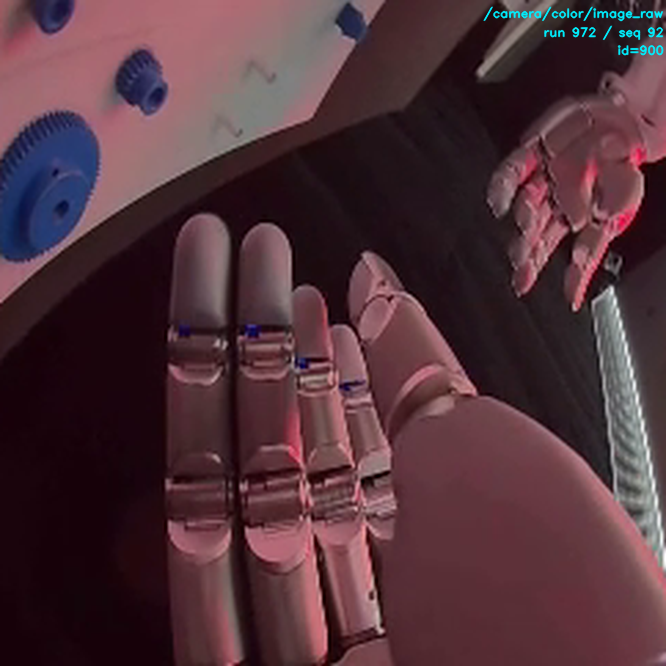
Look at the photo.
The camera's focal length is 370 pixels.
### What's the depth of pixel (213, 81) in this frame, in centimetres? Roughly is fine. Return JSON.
{"value_cm": 23}

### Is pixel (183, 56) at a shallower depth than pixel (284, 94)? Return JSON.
{"value": true}

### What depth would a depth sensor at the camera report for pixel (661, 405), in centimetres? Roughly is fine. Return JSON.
{"value_cm": 150}

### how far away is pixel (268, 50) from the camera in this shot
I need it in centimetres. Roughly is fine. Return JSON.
{"value_cm": 25}

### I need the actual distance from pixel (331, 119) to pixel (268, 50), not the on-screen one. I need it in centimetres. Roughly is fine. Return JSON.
{"value_cm": 24}

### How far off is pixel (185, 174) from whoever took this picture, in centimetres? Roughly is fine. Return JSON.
{"value_cm": 29}

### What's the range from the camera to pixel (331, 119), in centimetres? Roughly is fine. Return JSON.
{"value_cm": 48}

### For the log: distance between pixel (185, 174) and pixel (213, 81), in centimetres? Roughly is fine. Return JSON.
{"value_cm": 8}

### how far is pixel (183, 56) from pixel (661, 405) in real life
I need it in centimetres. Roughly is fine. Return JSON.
{"value_cm": 235}

